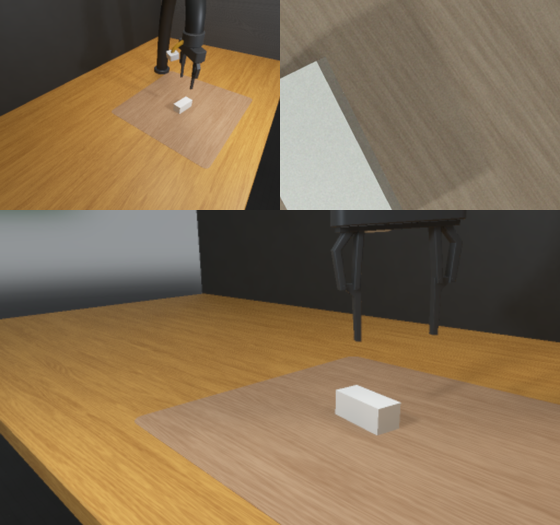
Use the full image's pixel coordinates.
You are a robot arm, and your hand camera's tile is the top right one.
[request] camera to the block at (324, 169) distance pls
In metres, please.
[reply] Approximately 0.197 m.
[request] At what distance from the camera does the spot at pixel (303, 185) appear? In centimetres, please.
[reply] Approximately 19.7 cm.
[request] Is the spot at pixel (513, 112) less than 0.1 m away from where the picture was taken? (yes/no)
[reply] No.
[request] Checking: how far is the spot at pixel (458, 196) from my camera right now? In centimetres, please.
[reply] Approximately 23.7 cm.
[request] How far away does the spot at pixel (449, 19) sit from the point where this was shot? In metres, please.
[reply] Approximately 0.226 m.
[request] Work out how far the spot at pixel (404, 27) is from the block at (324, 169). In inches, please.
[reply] Approximately 2.7 in.
